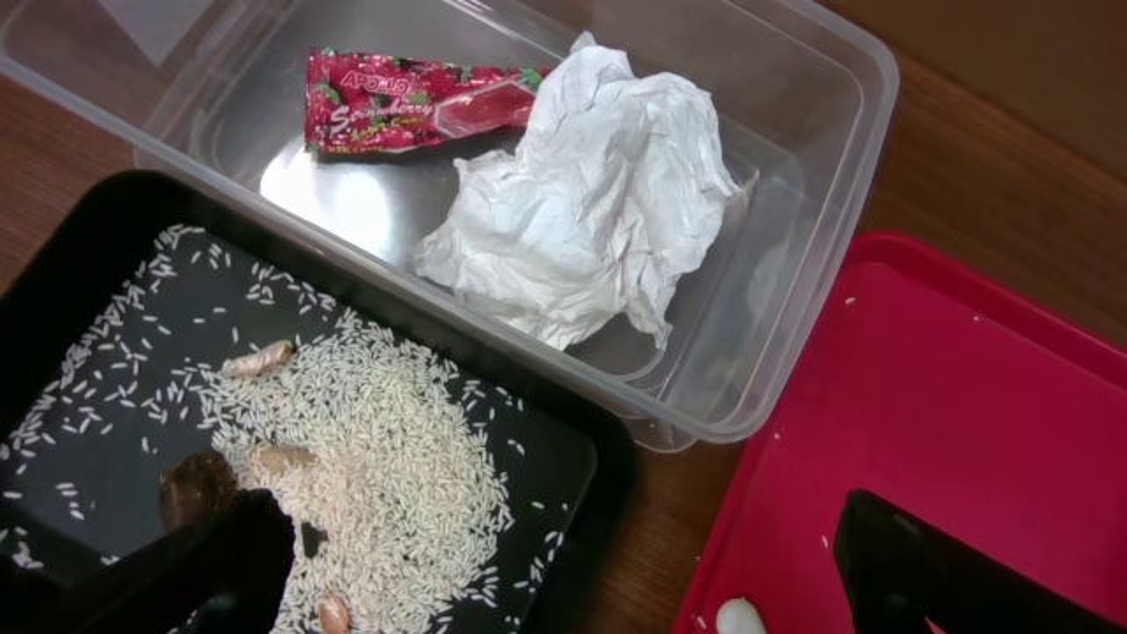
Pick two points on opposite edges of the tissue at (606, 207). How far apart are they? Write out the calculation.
Actual span ≈ 12.3 cm
Edges: (490, 152), (703, 253)
Span in pixels = sqrt((703 - 490)^2 + (253 - 152)^2) = 236 px
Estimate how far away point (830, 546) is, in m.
0.29
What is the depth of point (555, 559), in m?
0.28
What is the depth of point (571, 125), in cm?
29.5
